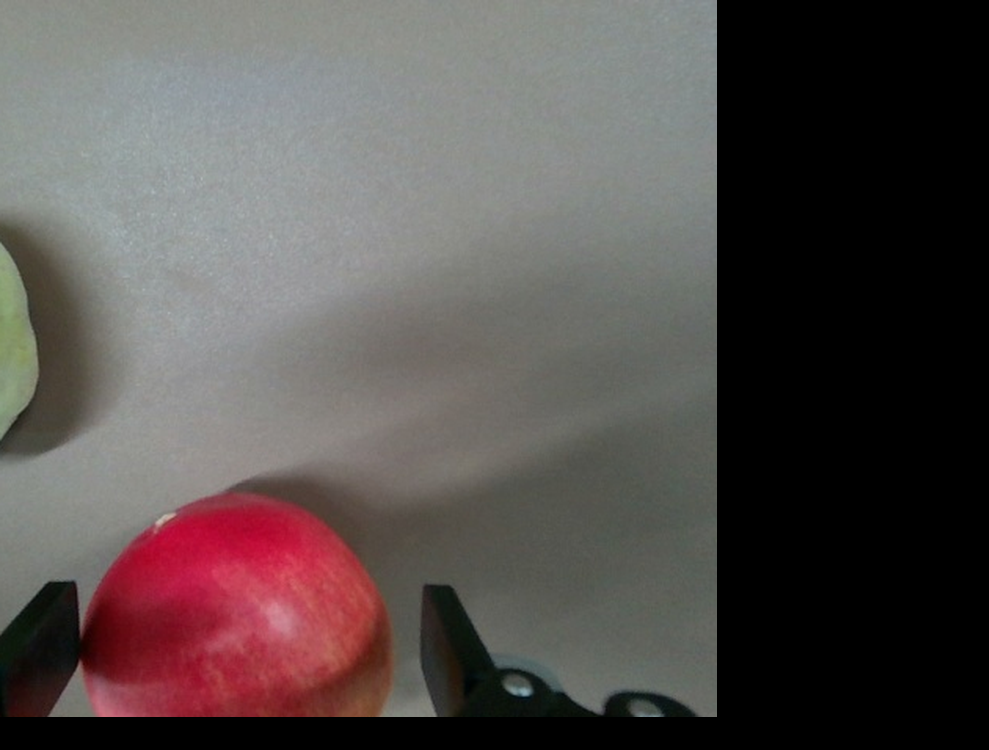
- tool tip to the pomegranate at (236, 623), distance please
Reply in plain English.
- Something like 34 millimeters.
